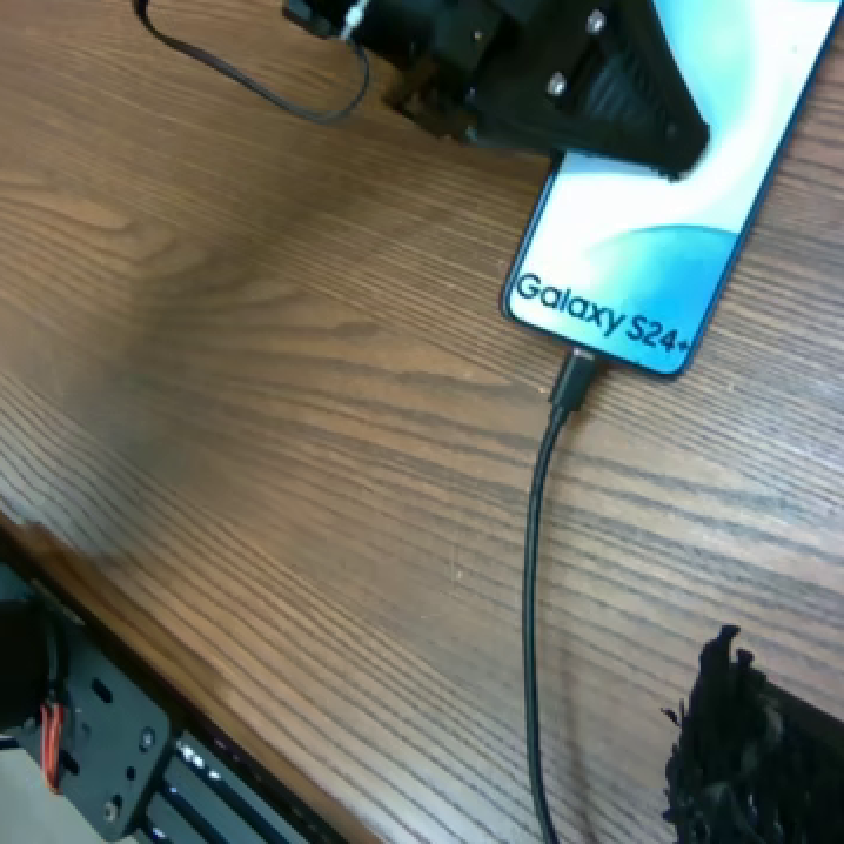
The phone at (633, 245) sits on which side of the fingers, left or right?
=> right
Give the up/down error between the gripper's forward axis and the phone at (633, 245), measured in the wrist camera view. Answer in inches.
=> up 0.4
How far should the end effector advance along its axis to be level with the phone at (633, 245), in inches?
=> 8.6
